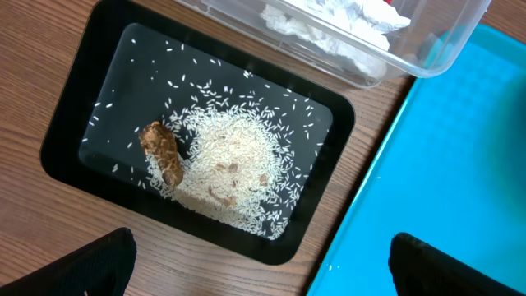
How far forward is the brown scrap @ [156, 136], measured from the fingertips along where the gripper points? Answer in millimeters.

176 mm ahead.

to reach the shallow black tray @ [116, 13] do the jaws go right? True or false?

false

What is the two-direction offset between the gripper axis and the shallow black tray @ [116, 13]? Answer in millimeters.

It's 145 mm left and 77 mm up in the gripper's frame.

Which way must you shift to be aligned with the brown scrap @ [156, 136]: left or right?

left

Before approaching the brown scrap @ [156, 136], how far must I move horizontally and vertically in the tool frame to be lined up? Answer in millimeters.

Aligning the claw with the brown scrap @ [156, 136] in gripper coordinates takes 108 mm left and 36 mm down.

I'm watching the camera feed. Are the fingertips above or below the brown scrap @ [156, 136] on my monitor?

The fingertips appear below the brown scrap @ [156, 136] in the 2D image.

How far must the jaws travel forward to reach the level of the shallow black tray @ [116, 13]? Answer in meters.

Looks like 0.22 m.

